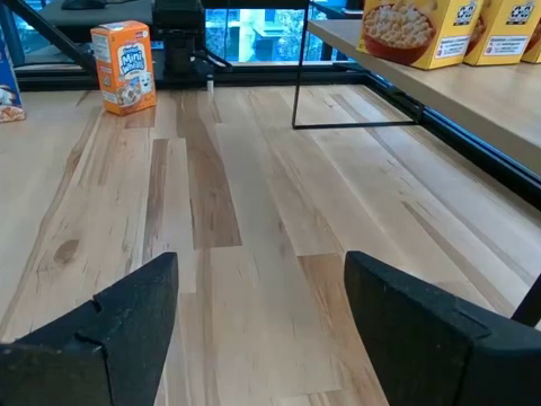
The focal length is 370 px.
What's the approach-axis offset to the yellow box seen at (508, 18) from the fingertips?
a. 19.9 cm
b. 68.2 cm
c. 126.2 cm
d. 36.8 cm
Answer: a.
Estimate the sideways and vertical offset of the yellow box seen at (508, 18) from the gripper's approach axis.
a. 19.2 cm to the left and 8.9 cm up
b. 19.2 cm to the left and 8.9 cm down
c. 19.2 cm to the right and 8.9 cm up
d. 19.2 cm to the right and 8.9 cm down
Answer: c.
